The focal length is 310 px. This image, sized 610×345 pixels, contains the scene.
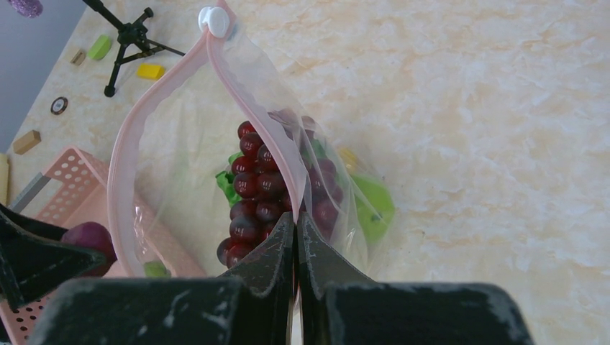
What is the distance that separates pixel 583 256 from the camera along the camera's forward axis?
0.324 metres

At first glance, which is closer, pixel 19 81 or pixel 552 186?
pixel 552 186

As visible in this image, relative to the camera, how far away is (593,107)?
0.363 metres

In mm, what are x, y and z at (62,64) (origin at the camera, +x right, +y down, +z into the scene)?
(-518, -235, 654)

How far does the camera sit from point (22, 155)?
60.1cm

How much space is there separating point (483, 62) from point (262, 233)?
387mm

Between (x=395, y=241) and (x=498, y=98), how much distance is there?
226mm

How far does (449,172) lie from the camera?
384 mm

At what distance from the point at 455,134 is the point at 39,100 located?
78.7 centimetres

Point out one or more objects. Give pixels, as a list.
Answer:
- clear plastic bag [187,158]

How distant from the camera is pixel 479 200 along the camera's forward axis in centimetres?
36.6

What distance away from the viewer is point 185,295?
0.032 metres

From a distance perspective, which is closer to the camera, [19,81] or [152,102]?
[152,102]

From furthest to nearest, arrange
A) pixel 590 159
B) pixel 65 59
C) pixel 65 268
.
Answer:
pixel 65 59 > pixel 590 159 > pixel 65 268

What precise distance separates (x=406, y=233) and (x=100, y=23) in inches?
29.35

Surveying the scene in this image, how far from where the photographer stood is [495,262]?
1.125ft

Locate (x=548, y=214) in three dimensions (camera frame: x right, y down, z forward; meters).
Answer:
(0.272, 0.045, 0.343)

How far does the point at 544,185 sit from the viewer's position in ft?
1.158
